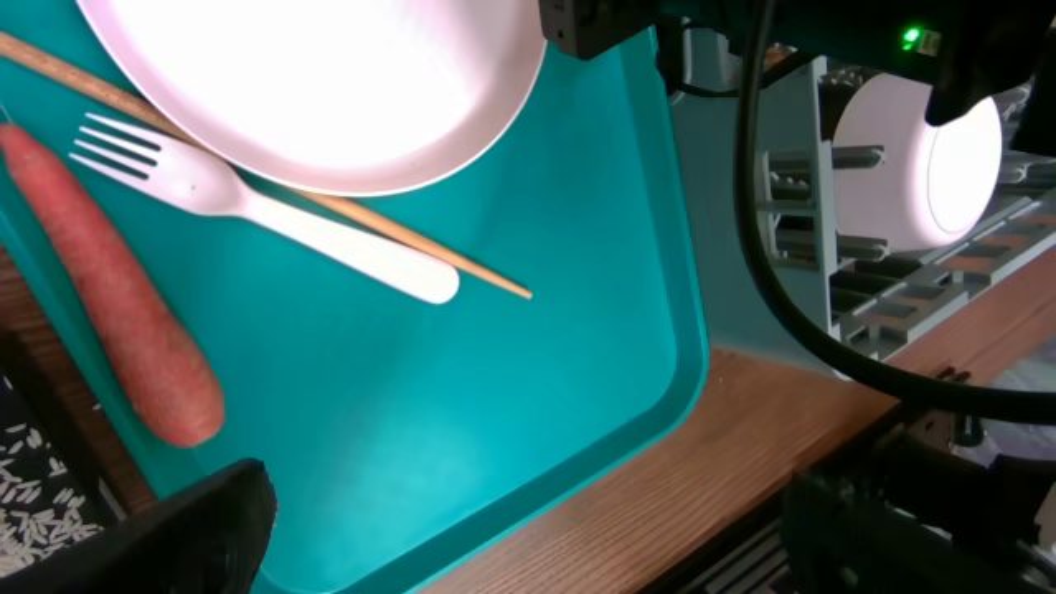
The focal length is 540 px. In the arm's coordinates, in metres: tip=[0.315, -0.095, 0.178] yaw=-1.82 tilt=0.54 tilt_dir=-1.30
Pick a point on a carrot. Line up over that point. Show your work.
Carrot: at (167, 378)
Where the gripper would land: (349, 302)
Error right in the picture: about -0.073 m
Error up in the picture: about -0.018 m
Picture right, in the arm's axes = (cos(yaw), sin(yaw)) = (cos(-1.82), sin(-1.82)) = (-0.247, -0.969)
Picture up, in the arm's axes = (-sin(yaw), cos(yaw)) = (0.969, -0.247)
Move = error right * picture right + error up * picture up = -0.073 * (-0.247, -0.969) + (-0.018) * (0.969, -0.247) = (0.001, 0.075) m
Goal = tip + move = (0.315, -0.095) + (0.001, 0.075) = (0.316, -0.020) m
Distance to move = sqrt(0.001^2 + 0.075^2) = 0.075 m
Lined up already (within 0.02 m)? 0.075 >= 0.02, so no
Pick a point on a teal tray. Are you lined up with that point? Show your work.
Teal tray: at (431, 418)
Where the gripper would land: (349, 302)
Error right in the picture: about 0.039 m
Error up in the picture: about -0.067 m
Picture right, in the arm's axes = (cos(yaw), sin(yaw)) = (cos(-1.82), sin(-1.82)) = (-0.247, -0.969)
Picture up, in the arm's axes = (-sin(yaw), cos(yaw)) = (0.969, -0.247)
Move = error right * picture right + error up * picture up = 0.039 * (-0.247, -0.969) + (-0.067) * (0.969, -0.247) = (-0.075, -0.021) m
Goal = tip + move = (0.315, -0.095) + (-0.075, -0.021) = (0.240, -0.116) m
Distance to move = sqrt((-0.075)^2 + (-0.021)^2) = 0.078 m
Lined up (within 0.02 m)? 0.078 >= 0.02, so no
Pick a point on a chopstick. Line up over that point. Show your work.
Chopstick: at (108, 91)
Where the gripper would land: (349, 302)
Error right in the picture: about -0.082 m
Error up in the picture: about 0.088 m
Picture right, in the arm's axes = (cos(yaw), sin(yaw)) = (cos(-1.82), sin(-1.82)) = (-0.247, -0.969)
Picture up, in the arm's axes = (-sin(yaw), cos(yaw)) = (0.969, -0.247)
Move = error right * picture right + error up * picture up = -0.082 * (-0.247, -0.969) + 0.088 * (0.969, -0.247) = (0.106, 0.058) m
Goal = tip + move = (0.315, -0.095) + (0.106, 0.058) = (0.421, -0.037) m
Distance to move = sqrt(0.106^2 + 0.058^2) = 0.121 m
Lined up already (within 0.02 m)? 0.121 >= 0.02, so no
